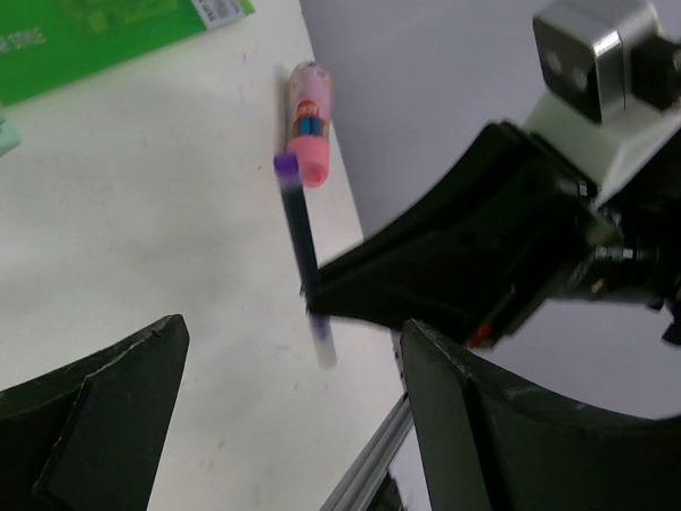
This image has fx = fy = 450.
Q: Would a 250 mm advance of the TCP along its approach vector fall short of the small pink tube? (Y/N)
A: Y.
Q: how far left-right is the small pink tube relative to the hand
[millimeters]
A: 5 mm right.
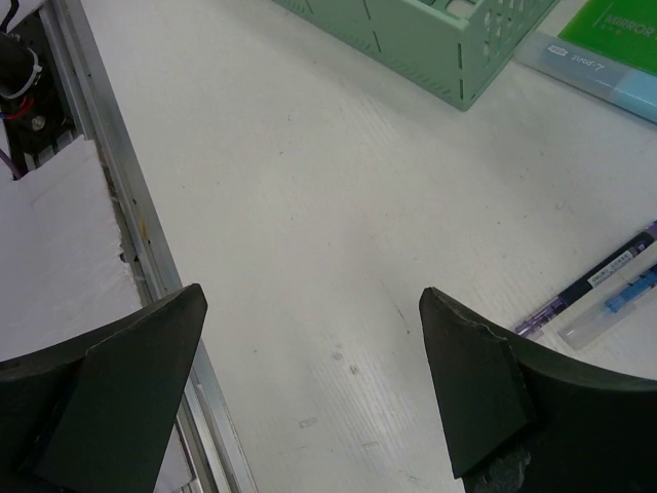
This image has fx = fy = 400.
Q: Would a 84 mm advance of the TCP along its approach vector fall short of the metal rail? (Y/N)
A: Y.
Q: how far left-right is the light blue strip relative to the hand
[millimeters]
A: 172 mm right.
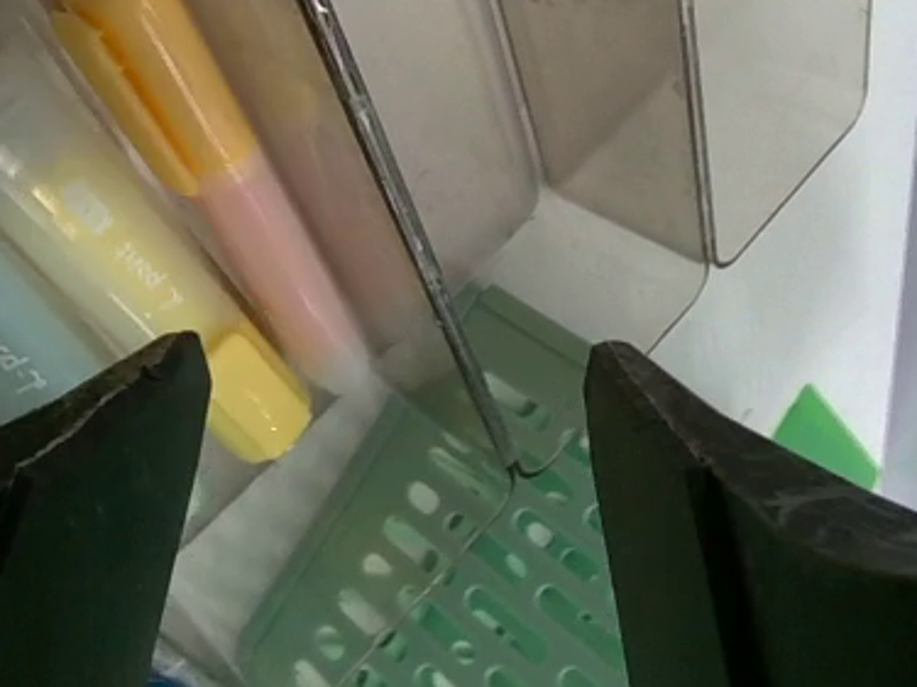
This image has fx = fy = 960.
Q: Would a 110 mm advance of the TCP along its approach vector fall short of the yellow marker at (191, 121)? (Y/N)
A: N.
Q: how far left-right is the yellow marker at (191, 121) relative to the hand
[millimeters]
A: 38 mm left.
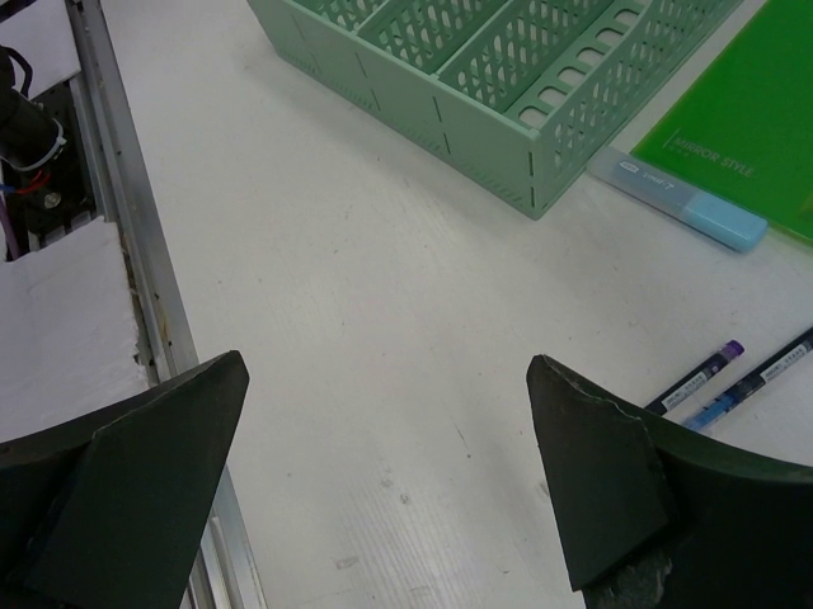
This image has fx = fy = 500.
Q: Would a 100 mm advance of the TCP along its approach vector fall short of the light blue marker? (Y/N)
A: Y.
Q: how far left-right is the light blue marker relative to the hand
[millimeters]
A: 183 mm right.
